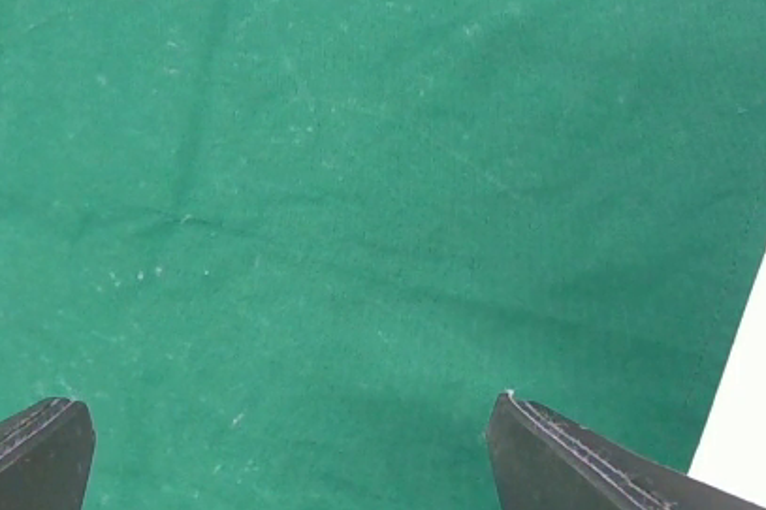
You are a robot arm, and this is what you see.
(1) Give the along-axis distance from the fingertip plane to the green cloth at pixel (279, 162). I need it in centimetres. Leave out the unit.
Solution: 14.6
